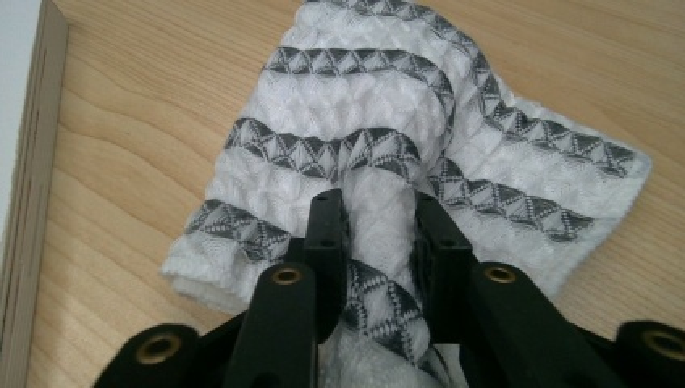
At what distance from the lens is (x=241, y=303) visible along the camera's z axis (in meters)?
0.089

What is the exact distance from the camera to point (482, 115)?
12.1cm

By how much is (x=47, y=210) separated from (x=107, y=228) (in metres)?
0.025

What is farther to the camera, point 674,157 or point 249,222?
point 674,157

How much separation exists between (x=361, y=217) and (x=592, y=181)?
0.233 feet

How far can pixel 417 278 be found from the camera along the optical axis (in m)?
0.079

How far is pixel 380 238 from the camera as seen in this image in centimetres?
8.2

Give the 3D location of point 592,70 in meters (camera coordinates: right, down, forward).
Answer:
(0.108, -0.053, 0.151)

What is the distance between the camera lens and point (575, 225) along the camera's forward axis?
9.8 centimetres

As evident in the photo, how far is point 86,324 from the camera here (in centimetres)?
10.3

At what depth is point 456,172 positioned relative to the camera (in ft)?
0.373

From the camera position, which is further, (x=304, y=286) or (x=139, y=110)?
(x=139, y=110)

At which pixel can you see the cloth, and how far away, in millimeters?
(380, 162), 94 millimeters

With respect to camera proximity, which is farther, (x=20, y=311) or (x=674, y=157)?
(x=674, y=157)

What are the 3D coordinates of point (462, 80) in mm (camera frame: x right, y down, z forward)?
(40, -38, 117)

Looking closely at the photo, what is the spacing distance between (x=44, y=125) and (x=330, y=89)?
0.381ft

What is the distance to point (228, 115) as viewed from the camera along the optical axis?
141 millimetres

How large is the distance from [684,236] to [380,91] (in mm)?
109
